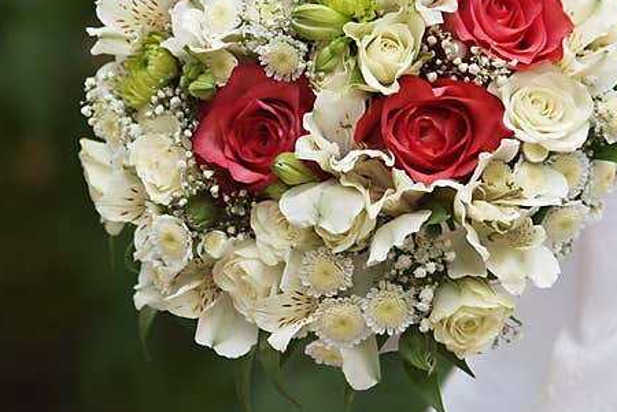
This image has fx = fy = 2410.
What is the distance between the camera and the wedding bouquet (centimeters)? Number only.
95.7
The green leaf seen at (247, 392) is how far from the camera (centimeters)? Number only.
102.6
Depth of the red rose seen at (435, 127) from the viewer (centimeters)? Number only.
94.6
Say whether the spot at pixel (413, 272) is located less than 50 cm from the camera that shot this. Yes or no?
No.
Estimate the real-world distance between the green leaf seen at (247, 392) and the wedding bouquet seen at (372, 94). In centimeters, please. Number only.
15.2
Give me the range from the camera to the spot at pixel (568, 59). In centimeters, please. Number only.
95.7
